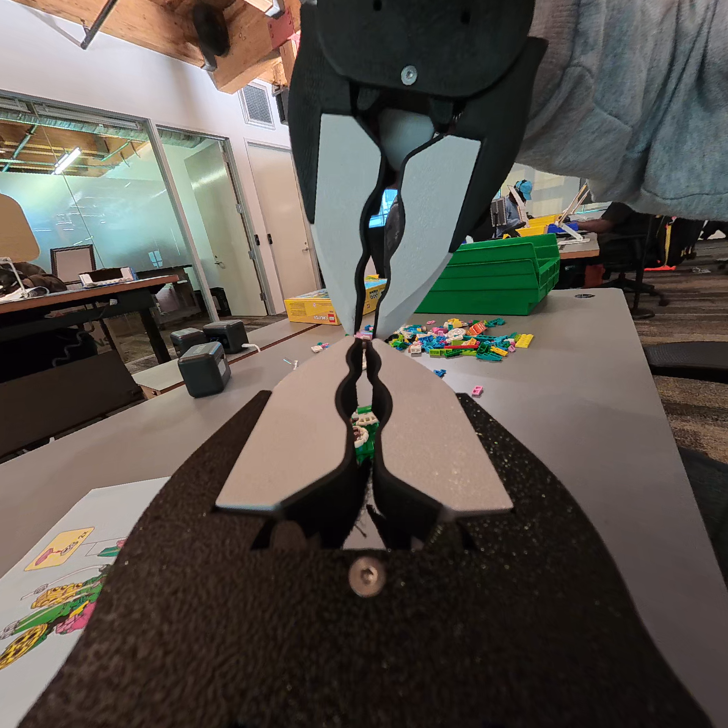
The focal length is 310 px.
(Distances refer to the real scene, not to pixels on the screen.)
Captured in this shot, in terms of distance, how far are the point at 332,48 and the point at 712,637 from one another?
0.273m

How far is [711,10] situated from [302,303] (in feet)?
2.260

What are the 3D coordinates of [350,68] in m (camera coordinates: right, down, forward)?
(-0.005, -0.108, 0.112)

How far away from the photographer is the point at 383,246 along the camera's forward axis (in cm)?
205.4

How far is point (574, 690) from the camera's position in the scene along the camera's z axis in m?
0.039

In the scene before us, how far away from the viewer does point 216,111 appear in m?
3.842

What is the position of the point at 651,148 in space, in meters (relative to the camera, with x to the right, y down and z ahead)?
(0.196, -0.146, 0.207)

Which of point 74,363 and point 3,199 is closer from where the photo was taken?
point 74,363

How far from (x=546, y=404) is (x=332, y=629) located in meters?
0.311

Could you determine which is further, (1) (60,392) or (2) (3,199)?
(2) (3,199)

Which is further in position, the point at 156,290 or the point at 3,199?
the point at 156,290

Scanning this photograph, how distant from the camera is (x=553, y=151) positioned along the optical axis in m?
0.209

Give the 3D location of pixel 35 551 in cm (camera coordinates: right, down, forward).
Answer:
(-23.4, 13.3, 21.7)

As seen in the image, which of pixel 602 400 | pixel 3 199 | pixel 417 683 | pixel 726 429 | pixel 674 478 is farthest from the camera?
pixel 726 429

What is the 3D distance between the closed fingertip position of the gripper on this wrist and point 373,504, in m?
0.128

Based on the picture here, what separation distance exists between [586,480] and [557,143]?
0.226m

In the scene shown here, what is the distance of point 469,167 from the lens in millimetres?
119

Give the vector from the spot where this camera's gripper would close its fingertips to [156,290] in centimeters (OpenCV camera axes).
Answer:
(-114.2, -39.5, 153.3)

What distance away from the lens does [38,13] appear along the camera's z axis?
2.568m

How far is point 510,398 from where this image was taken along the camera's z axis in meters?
0.314

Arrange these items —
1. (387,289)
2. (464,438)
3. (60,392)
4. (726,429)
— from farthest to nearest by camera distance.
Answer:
(726,429)
(60,392)
(387,289)
(464,438)

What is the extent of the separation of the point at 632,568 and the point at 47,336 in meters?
1.893

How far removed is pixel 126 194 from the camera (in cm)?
324.0

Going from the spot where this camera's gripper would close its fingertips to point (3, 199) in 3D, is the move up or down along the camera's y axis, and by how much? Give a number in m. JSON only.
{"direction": "up", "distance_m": 0.590}

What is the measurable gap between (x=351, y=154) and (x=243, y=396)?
358 millimetres

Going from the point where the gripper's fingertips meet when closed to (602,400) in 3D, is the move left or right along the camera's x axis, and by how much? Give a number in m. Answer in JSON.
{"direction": "right", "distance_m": 0.223}

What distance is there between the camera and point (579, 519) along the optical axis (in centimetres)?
6.2
